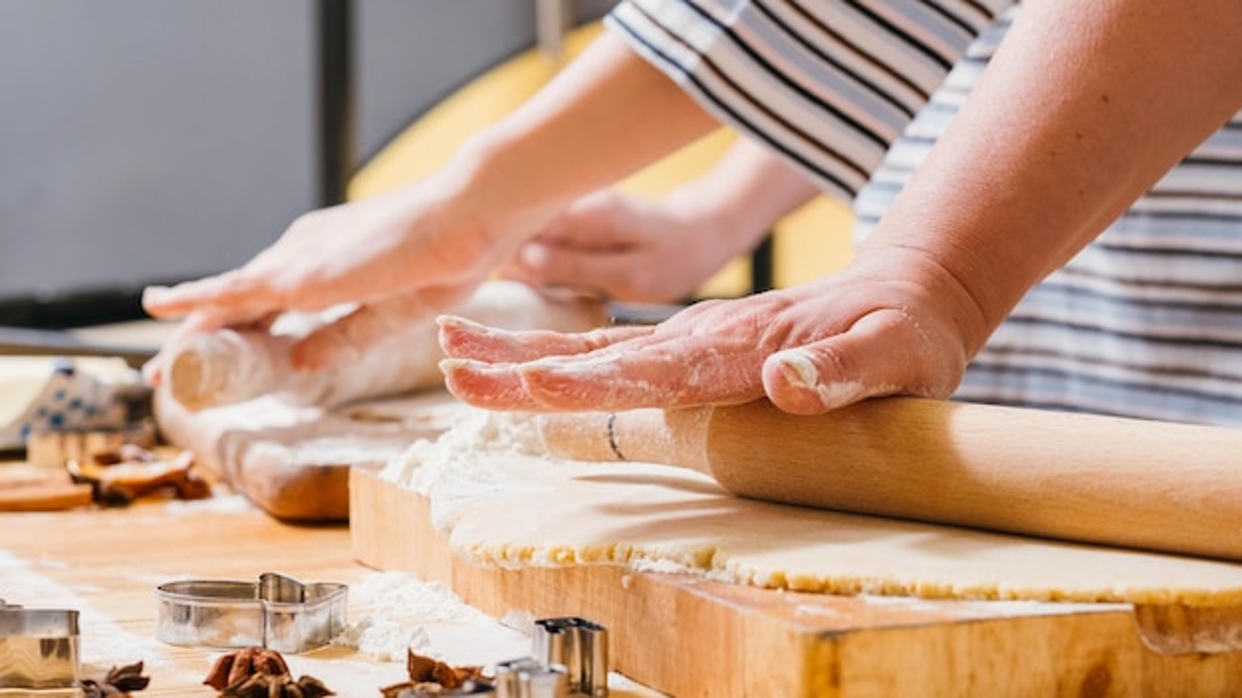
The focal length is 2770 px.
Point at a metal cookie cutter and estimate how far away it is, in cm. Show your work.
Location: (250, 613)
Opposite edges: (159, 613), (344, 613)
Size in pixels = 344 - 159 = 185 px
Physical size ≈ 6.3 cm
Depth = focal length × physical size / size in pixels = 2770 × 6.3 / 185 = 94.3 cm
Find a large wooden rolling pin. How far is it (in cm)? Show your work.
Location: (364, 375)
Opposite edges: (169, 387), (606, 308)
Size in pixels = √((606 - 169)² + (387 - 308)²) = 444 px
Physical size ≈ 21.3 cm
Depth = focal length × physical size / size in pixels = 2770 × 21.3 / 444 = 132.9 cm
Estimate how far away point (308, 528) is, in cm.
118.2
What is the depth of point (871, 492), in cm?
95.4
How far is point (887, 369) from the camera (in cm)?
95.1
